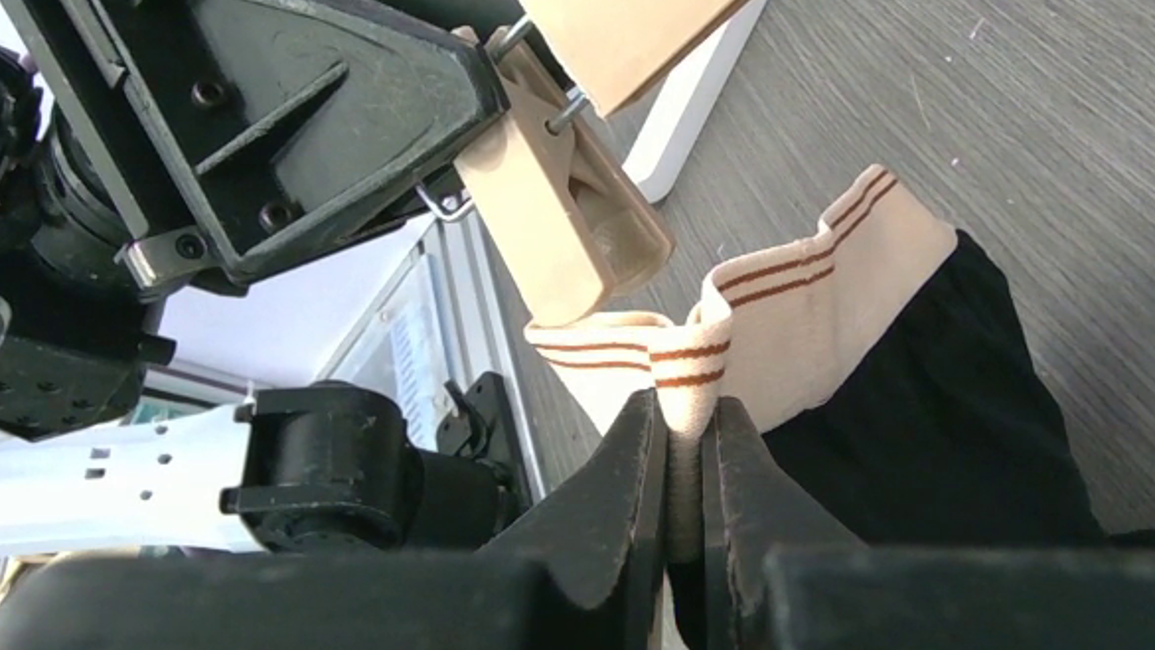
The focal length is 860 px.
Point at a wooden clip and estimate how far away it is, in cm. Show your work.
Position in the image: (579, 234)
Edges: (512, 107), (613, 298)
Span in pixels = √((613 - 512)² + (298 - 107)²) = 216 px
True span ≈ 3.9 cm
Depth = focal length · true span / span in pixels = 860 · 3.9 / 216 = 15.5 cm
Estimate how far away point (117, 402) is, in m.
0.30
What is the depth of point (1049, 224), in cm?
33.1
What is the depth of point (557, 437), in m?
0.51
